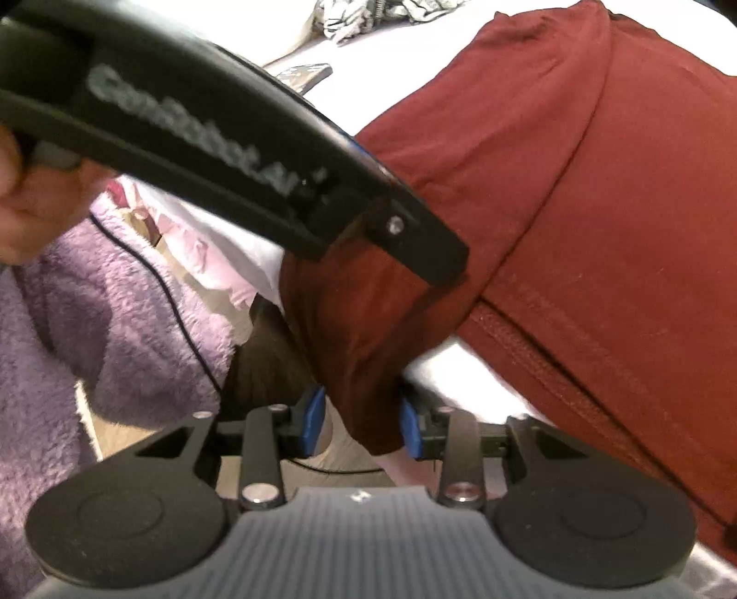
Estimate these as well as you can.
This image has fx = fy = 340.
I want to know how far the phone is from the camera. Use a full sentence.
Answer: The camera sees the phone at a depth of 28.4 cm.
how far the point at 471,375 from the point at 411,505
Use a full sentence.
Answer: A straight line from the point at 471,375 to the point at 411,505 would be 7.7 cm long.
